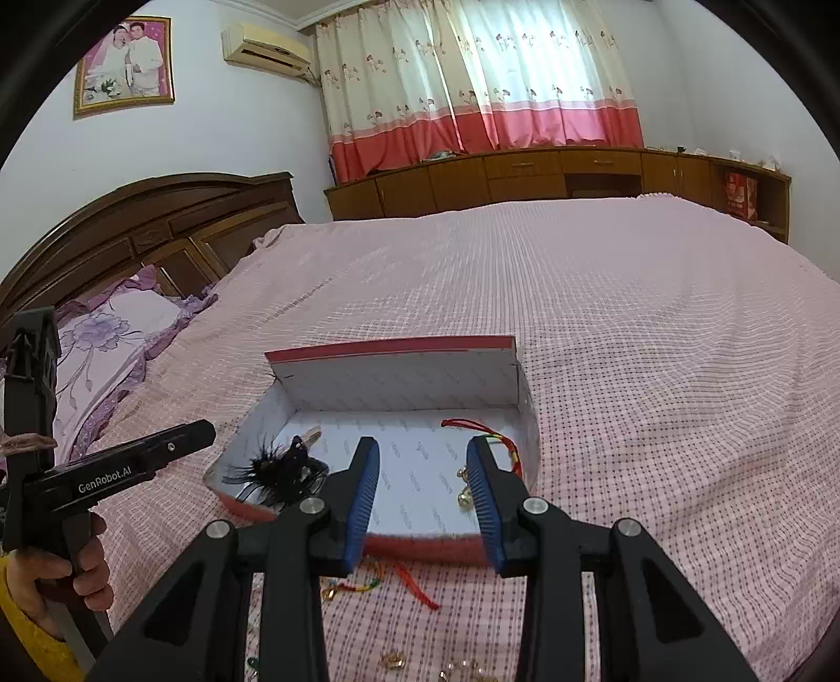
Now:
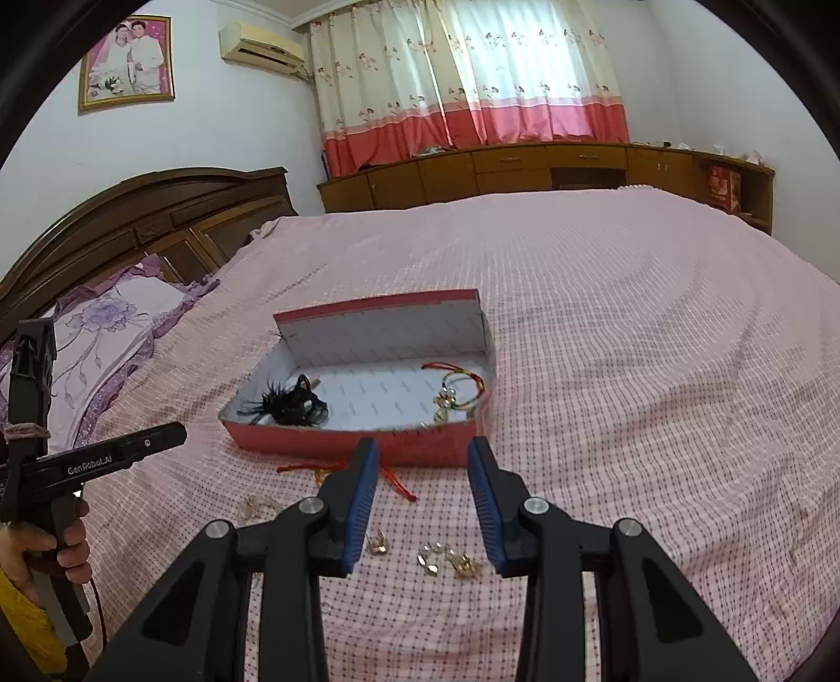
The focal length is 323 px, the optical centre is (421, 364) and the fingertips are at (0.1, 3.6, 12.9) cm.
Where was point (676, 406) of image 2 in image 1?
[734, 481]
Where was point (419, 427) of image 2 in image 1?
[444, 537]
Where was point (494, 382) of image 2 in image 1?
[530, 451]
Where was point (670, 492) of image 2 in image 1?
[720, 588]
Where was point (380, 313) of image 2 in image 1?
[392, 359]
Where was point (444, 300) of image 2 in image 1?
[472, 347]
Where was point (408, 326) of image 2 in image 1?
[426, 374]
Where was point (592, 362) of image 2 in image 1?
[644, 424]
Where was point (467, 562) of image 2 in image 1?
[495, 680]
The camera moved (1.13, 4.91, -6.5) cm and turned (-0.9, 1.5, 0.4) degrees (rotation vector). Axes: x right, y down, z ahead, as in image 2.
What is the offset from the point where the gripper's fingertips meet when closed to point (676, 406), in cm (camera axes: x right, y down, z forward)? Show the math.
Match in image 1: (734, 481)
Lens distortion: too large to triangulate
Depth ≈ 21.9 cm
Right of the camera ≈ 22.7 cm
Down from the camera ≈ 3.7 cm
Offset = (right, down, depth) - fingertips = (22.7, 3.7, 21.9) - (0.1, 3.6, 12.9) = (22.6, 0.1, 9.0) cm
Is that point where the fingertips would close? no
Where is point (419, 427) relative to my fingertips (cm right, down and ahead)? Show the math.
Match in image 1: (444, 537)
Lens distortion: too large to triangulate
Depth ≈ 23.1 cm
Right of the camera = (x - centre x) × depth / focal length = (419 - 421) × 23.1 / 323 = -0.1 cm
Down from the camera = (y - centre y) × depth / focal length = (427 - 364) × 23.1 / 323 = 4.5 cm
Offset = (right, down, depth) - fingertips = (-0.1, 4.5, 23.1) - (0.1, 3.6, 12.9) = (-0.2, 0.9, 10.2) cm
Is that point where the fingertips would close? no
